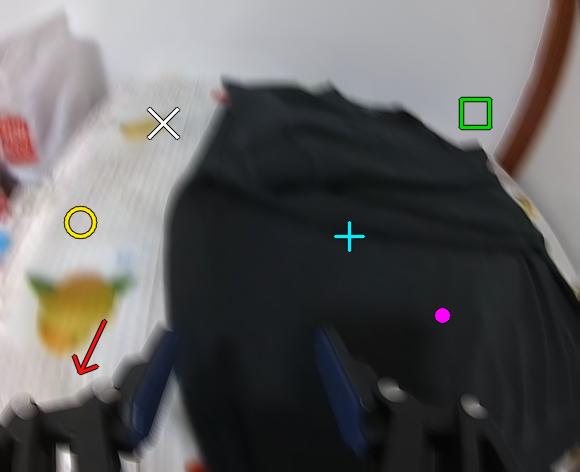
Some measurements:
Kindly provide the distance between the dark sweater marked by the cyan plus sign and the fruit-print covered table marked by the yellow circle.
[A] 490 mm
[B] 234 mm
B
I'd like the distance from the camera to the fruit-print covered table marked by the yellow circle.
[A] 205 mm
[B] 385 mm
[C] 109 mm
A
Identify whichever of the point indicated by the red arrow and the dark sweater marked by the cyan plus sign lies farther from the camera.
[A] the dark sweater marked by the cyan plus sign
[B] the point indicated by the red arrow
A
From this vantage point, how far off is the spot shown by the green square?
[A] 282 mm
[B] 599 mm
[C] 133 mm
B
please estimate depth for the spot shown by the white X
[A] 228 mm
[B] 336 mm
B
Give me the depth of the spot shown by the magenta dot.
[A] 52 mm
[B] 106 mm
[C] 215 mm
C
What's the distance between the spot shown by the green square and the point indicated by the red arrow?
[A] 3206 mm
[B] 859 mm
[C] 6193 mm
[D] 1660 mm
B
